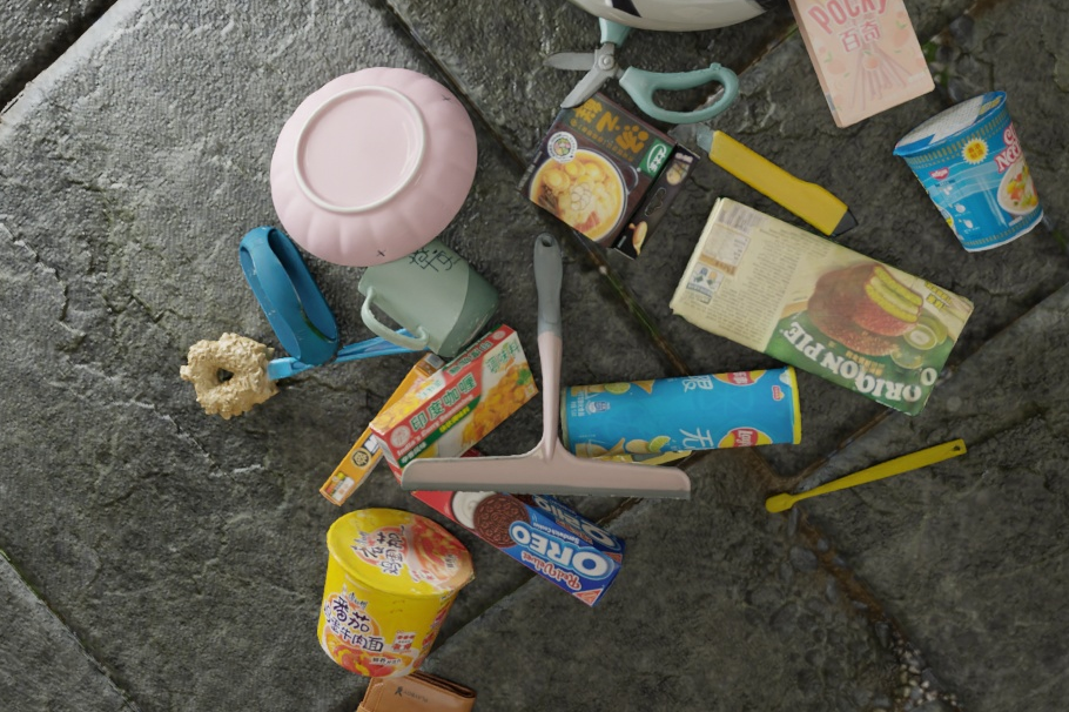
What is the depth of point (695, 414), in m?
0.95
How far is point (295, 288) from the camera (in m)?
0.96
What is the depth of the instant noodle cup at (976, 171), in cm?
91.8
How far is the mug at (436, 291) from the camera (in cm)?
96.8
